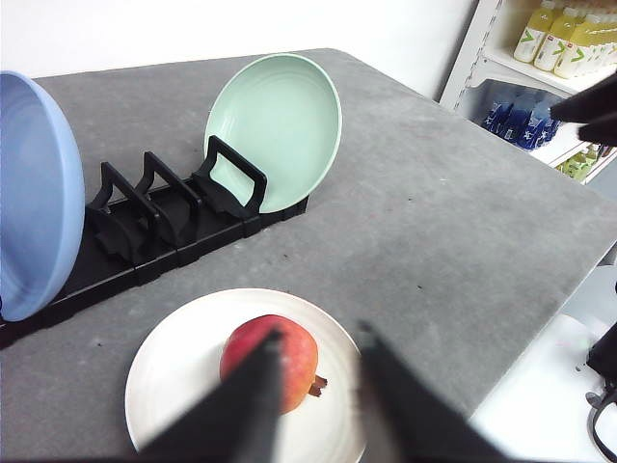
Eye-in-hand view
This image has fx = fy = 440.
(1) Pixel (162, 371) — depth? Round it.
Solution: 37 centimetres from the camera.
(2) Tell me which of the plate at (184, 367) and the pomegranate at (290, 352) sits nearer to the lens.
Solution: The pomegranate is in front.
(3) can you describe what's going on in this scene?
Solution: a grey table holds a black rack with a blue plate and a pale green plate standing in it, and a white plate in front with a red pomegranate on it. the gripper is blurry at the bottom of the view. in the background there's a white shelf with bottles of yellow drink and some blue items.
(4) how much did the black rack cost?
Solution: can't tell from a photo
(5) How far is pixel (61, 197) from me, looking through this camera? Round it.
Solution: It's about 30 centimetres away.
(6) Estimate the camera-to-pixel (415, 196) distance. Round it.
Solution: About 69 centimetres from the camera.
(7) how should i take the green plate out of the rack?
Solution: grip it by the rim and lift straight up
